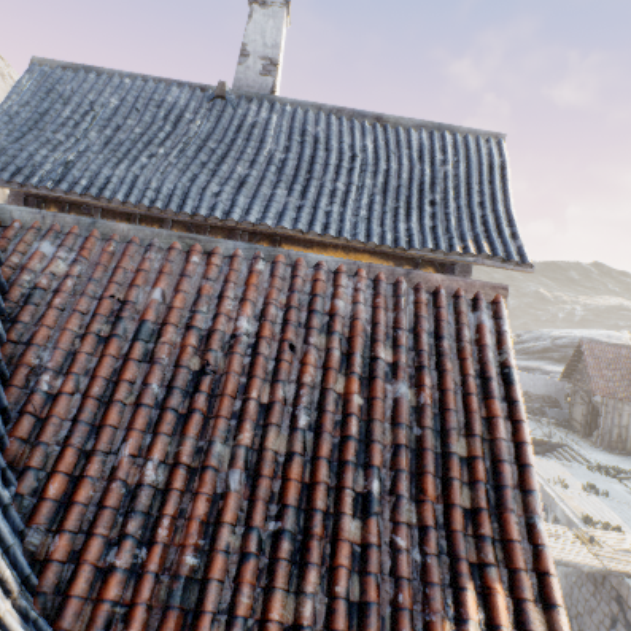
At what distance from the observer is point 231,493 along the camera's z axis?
3909 mm

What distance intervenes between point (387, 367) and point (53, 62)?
403 inches

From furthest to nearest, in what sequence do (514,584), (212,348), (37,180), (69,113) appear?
(69,113)
(37,180)
(212,348)
(514,584)

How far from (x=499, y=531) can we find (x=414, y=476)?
73 cm

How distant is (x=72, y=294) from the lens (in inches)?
189

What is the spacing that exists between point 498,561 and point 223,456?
220 cm

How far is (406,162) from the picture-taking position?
994 cm

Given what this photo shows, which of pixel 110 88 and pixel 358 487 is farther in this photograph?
pixel 110 88

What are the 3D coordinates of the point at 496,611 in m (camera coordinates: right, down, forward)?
(1.24, 2.01, 3.66)

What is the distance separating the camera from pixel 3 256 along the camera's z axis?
498 centimetres

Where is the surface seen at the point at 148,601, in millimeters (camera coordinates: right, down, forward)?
(-1085, 1838, 3420)

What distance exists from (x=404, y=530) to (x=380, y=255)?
558cm

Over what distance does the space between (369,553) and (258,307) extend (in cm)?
234

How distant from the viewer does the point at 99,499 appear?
380 centimetres

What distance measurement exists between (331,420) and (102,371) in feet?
6.53

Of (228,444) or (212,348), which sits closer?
(228,444)

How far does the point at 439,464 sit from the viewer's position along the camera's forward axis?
4299 mm

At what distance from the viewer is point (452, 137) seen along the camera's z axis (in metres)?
10.7

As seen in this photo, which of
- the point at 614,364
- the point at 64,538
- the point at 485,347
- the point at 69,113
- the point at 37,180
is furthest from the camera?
the point at 614,364

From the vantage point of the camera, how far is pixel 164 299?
4.90 meters

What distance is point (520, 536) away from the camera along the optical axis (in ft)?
13.3

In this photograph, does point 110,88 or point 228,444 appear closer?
point 228,444

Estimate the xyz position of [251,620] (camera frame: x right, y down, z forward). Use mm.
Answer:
(-418, 1970, 3458)
